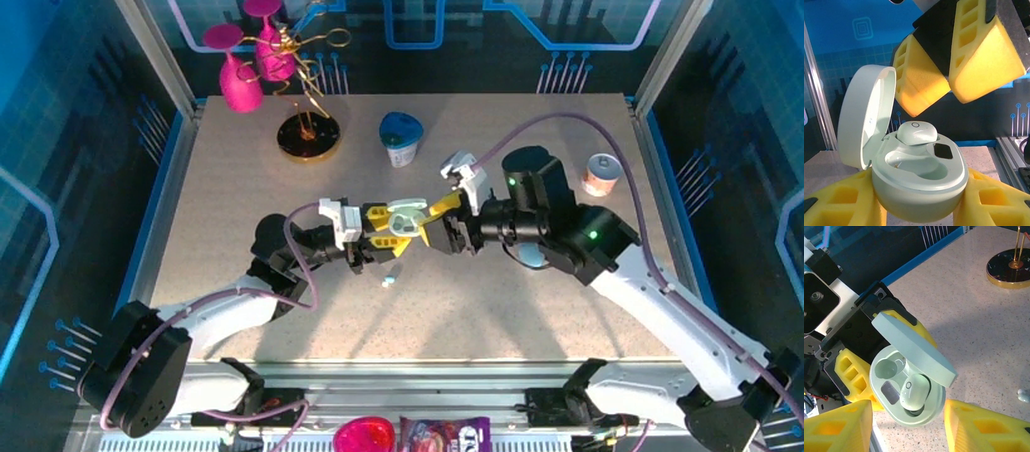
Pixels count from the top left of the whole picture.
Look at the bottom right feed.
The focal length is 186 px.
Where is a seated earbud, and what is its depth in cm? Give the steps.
Location: (913, 393)
Edges: (902, 387), (927, 397)
Apparent size = √((927 − 902)² + (397 − 387)²) = 27 px
Physical size ≈ 1.6 cm
Distance = focal length × physical size ÷ apparent size = 186 × 1.6 ÷ 27 = 11.0 cm
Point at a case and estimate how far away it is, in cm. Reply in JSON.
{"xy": [890, 393], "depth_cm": 11.9}
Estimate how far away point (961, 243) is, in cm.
69.5
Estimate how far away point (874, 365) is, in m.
0.13
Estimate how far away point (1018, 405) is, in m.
0.35
